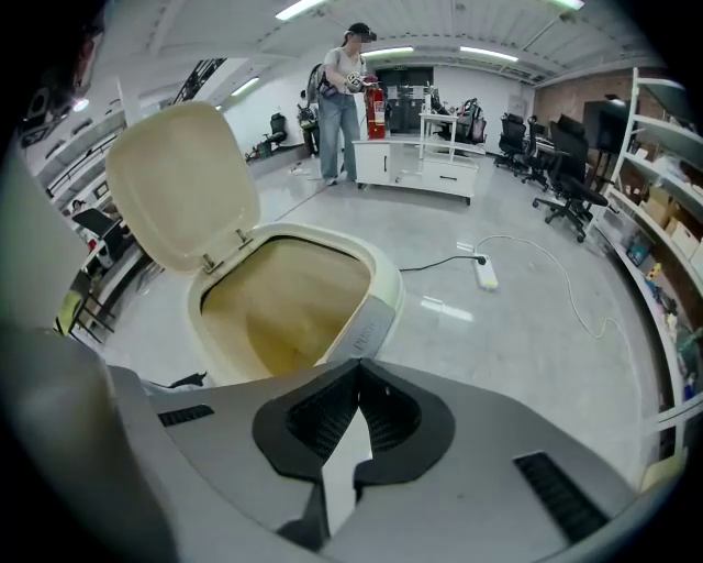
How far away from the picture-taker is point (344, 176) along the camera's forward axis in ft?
5.886

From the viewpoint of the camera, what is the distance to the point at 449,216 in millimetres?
1007

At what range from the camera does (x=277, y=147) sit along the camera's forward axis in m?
3.703

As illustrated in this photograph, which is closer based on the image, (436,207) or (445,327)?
(445,327)

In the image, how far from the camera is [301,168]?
2520mm

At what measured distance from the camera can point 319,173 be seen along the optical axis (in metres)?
2.087

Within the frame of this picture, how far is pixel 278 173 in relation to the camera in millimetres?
2685

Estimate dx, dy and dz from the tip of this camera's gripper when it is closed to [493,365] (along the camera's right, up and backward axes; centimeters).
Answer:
(43.5, -21.9, -31.2)

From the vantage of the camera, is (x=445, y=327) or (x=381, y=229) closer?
(x=445, y=327)

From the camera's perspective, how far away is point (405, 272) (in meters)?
0.712

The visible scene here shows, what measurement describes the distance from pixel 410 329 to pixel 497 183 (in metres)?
2.345

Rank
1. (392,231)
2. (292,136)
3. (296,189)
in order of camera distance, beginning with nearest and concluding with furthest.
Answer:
(392,231) < (296,189) < (292,136)

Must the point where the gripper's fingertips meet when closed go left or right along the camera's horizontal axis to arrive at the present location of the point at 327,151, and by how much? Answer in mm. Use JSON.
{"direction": "left", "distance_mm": 329}

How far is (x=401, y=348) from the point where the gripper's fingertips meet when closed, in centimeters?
45.0

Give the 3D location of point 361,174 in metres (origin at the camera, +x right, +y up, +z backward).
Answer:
(0.007, 0.916, -1.277)

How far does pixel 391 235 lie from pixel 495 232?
0.688m

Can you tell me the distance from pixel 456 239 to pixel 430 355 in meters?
0.669

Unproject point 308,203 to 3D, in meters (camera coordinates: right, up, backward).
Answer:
(-0.455, 0.666, -1.317)

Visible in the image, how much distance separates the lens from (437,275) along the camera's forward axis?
0.684 m

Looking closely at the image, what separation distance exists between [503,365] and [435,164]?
1273 millimetres

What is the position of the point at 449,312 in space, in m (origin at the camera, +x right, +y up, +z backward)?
(0.326, -0.115, -0.565)

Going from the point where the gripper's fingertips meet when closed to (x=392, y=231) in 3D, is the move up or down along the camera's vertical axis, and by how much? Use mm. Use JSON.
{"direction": "up", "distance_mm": 340}

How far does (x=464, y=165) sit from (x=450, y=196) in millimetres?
330

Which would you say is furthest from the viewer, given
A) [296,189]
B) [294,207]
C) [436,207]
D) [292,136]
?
[292,136]

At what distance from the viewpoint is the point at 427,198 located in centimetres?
120.9

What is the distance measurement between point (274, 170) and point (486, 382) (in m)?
4.388

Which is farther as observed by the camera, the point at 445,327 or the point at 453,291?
the point at 453,291
